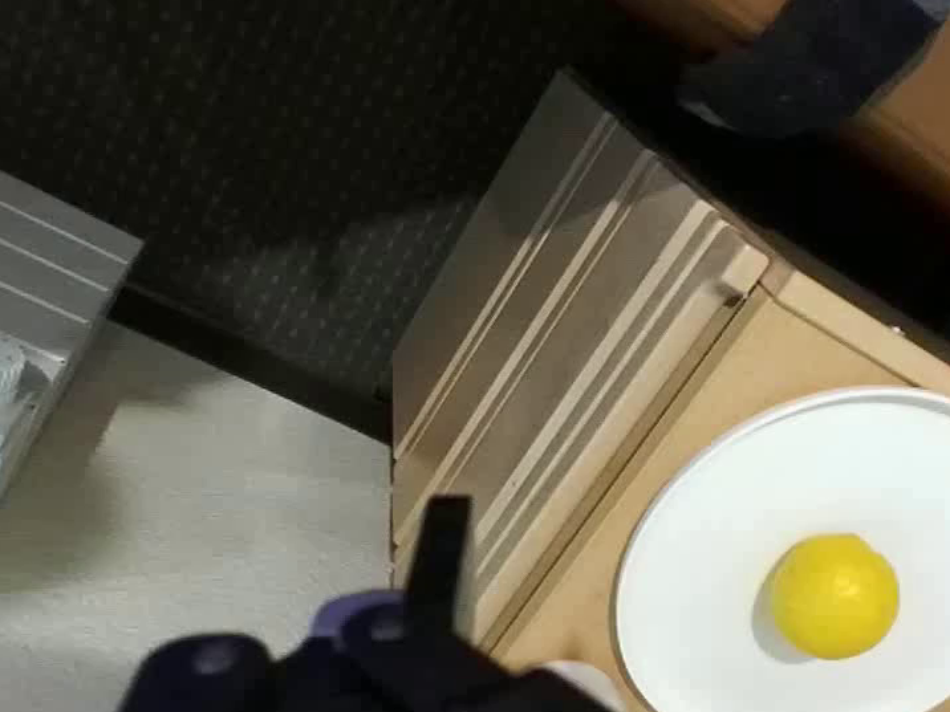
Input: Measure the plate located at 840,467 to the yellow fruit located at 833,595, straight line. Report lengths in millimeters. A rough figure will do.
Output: 75mm
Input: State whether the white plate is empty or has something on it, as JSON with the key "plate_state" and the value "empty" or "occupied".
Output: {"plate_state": "occupied"}
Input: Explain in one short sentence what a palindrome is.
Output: A palindrome is a word or phrase that reads the same forwards and backwards, such as "level".
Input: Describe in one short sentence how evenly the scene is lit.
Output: The lighting is uneven, with bright surfaces in the lower part and deep shadow across the top.
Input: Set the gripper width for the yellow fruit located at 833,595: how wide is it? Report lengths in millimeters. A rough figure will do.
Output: 76mm
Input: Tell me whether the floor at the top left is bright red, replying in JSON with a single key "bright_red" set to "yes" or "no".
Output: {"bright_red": "no"}
